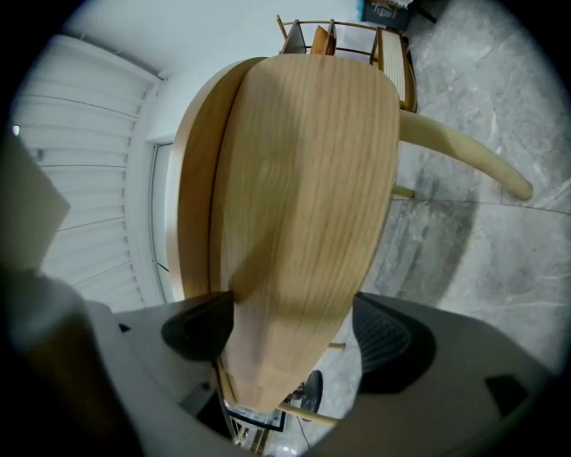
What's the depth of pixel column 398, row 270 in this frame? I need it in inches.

16.9 inches

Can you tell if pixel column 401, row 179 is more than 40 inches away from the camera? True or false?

False

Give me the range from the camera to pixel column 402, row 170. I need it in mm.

453 millimetres

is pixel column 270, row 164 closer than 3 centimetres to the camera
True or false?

False

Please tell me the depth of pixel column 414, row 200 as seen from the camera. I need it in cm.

40.8 centimetres

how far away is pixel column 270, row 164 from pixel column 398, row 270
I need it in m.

0.599 metres

